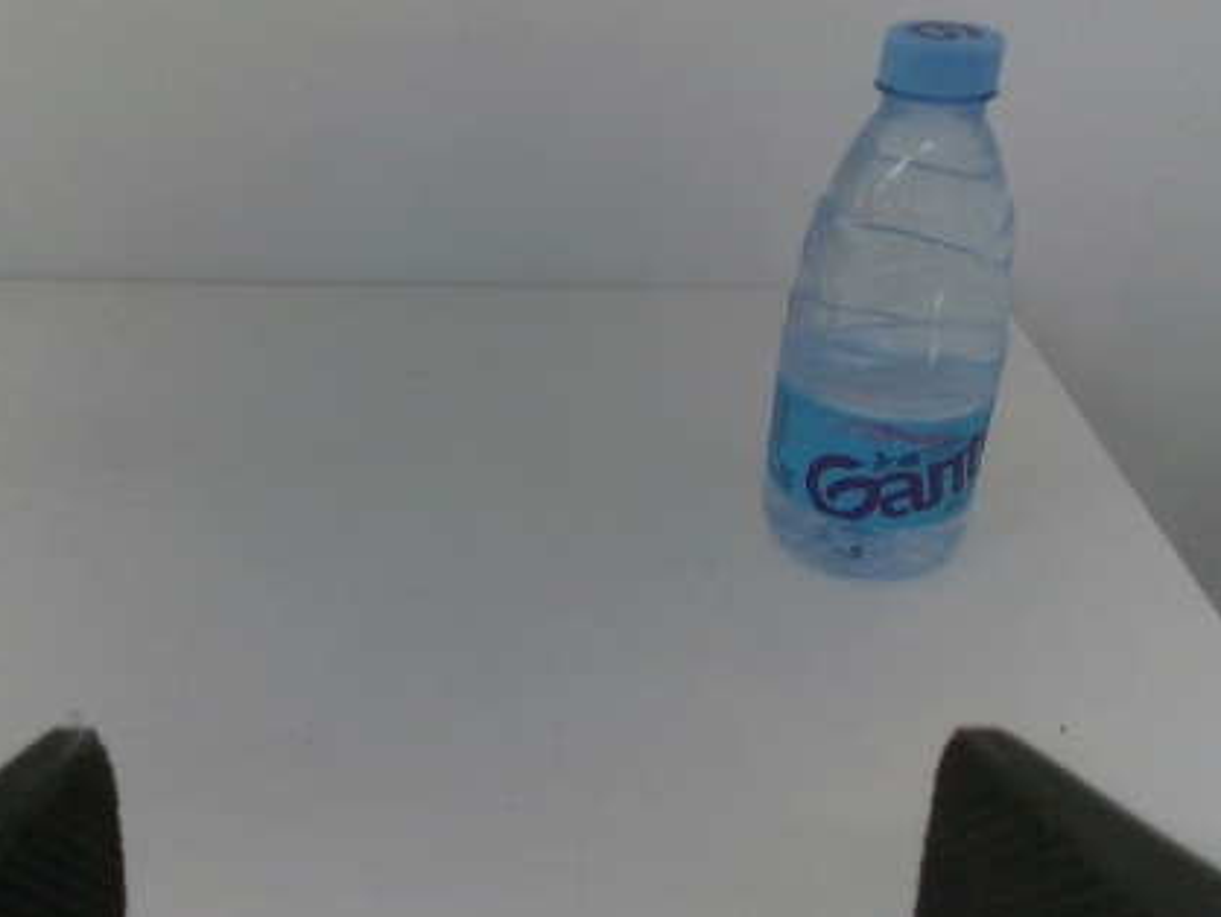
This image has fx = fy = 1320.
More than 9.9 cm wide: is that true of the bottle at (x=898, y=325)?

No.

